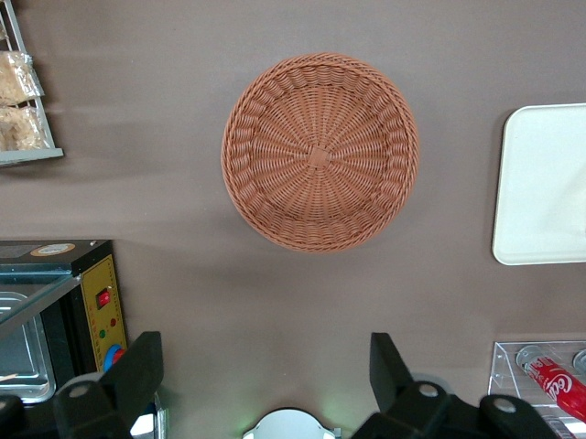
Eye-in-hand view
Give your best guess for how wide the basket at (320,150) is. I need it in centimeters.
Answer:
28.9 cm.
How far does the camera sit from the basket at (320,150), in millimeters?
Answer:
565 mm.
